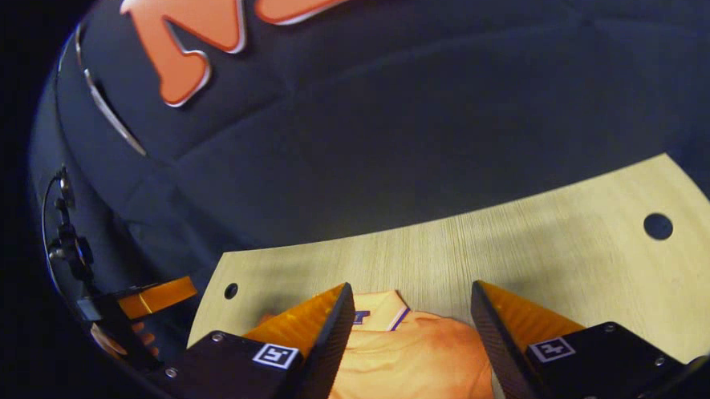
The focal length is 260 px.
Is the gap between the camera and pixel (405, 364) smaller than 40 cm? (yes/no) yes
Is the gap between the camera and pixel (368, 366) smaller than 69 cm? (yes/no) yes
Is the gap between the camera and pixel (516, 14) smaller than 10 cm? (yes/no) no
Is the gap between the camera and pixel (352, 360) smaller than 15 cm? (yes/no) no
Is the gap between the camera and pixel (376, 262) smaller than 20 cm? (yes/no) no
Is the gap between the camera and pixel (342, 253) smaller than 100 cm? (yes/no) yes
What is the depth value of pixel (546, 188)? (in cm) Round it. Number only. 34
